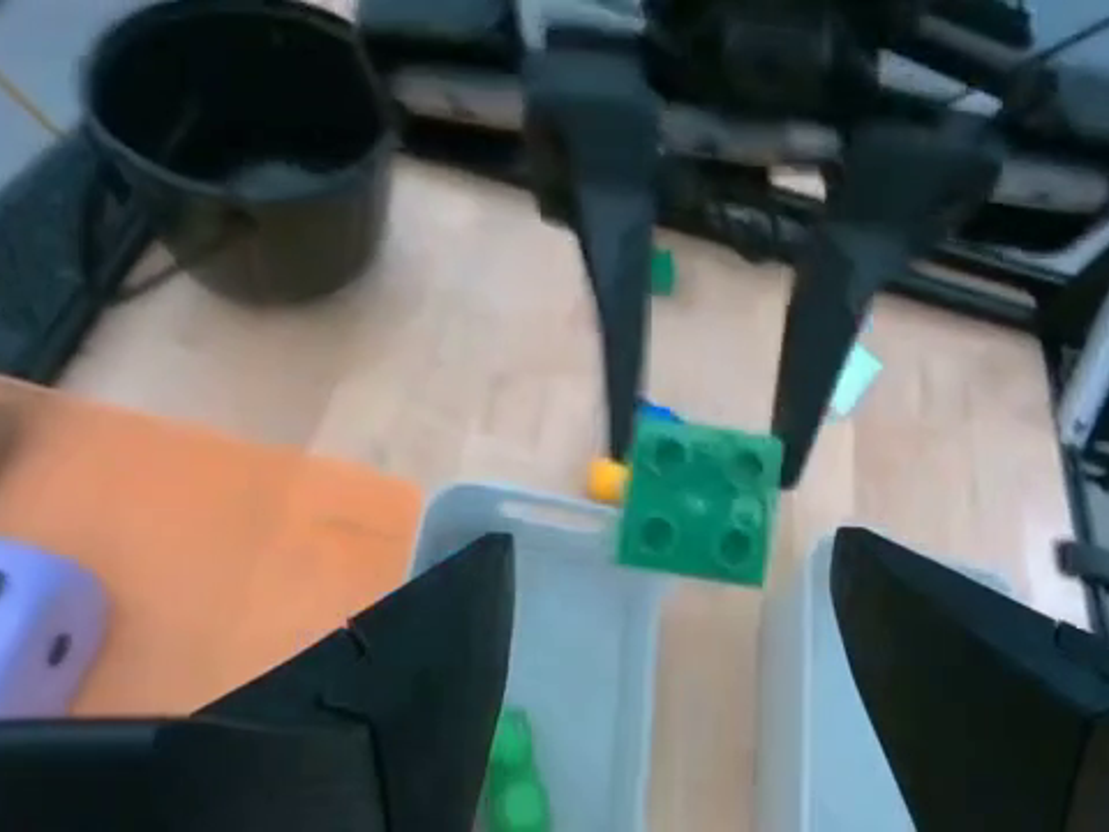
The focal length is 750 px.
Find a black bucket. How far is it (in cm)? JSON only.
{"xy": [239, 139], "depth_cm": 54.0}
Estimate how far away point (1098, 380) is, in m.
0.612
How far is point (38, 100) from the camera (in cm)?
158.4
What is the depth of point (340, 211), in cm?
44.0
